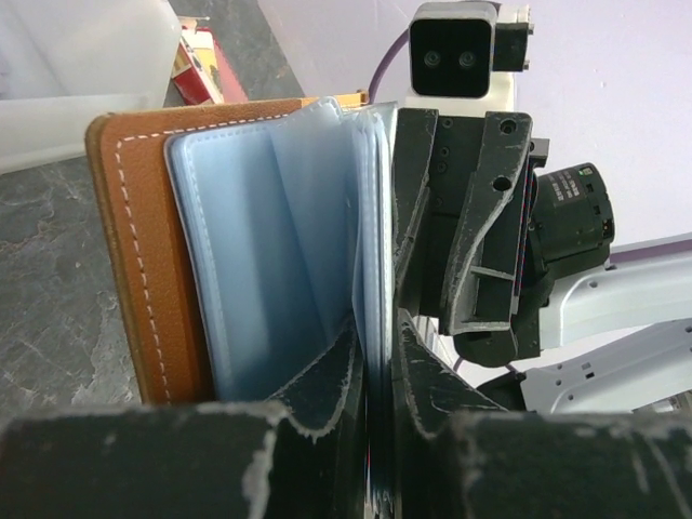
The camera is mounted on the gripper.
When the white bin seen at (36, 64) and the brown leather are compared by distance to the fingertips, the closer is the brown leather.
